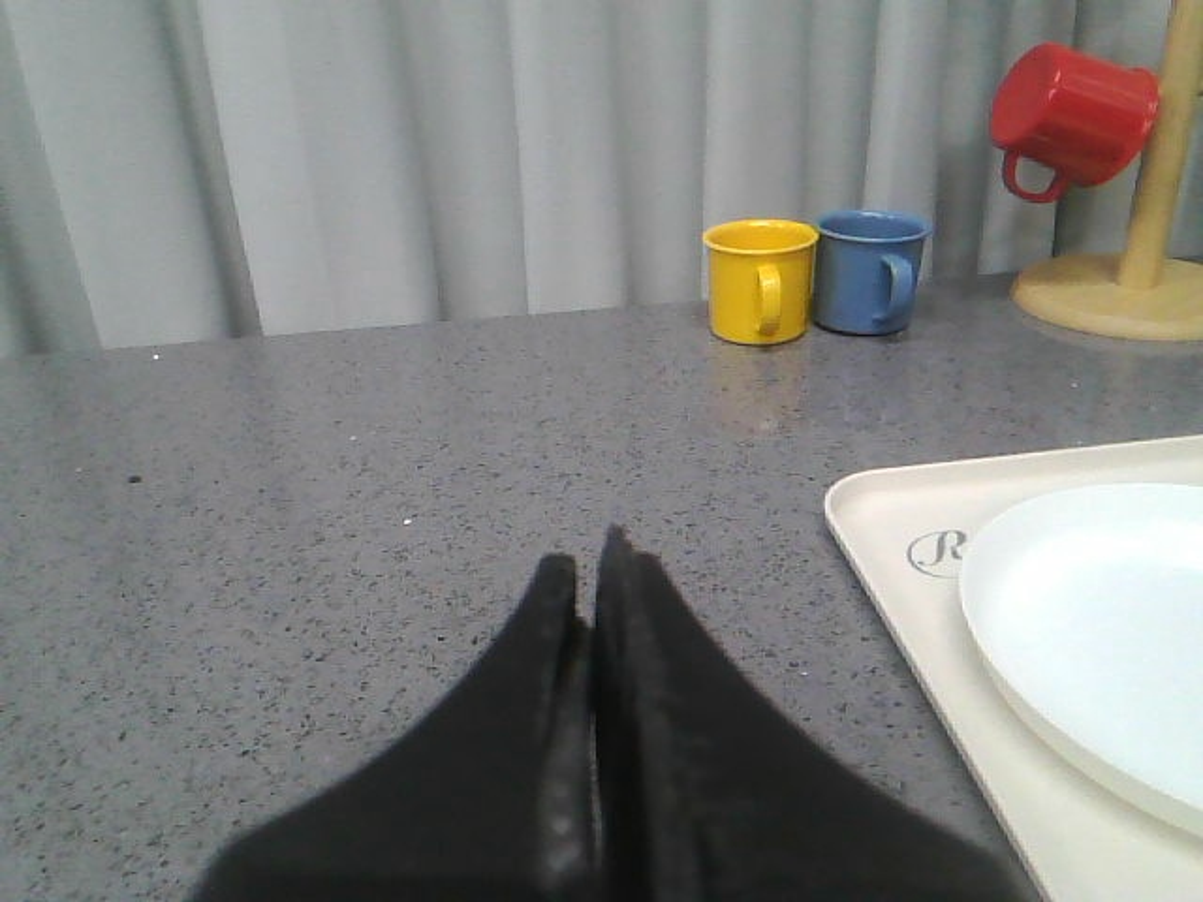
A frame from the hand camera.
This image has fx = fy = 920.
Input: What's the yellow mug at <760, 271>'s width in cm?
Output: Around 6.6 centimeters.
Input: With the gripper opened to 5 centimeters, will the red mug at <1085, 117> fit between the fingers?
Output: No.
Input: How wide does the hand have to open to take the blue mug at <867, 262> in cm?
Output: Around 6.7 centimeters.
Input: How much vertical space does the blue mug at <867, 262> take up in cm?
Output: Around 7.1 centimeters.
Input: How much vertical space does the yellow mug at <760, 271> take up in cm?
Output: Around 6.9 centimeters.
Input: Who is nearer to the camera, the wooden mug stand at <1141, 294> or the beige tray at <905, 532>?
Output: The beige tray.
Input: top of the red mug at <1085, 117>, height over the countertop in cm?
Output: Around 17.1 centimeters.
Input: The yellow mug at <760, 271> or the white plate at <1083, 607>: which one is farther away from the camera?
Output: The yellow mug.
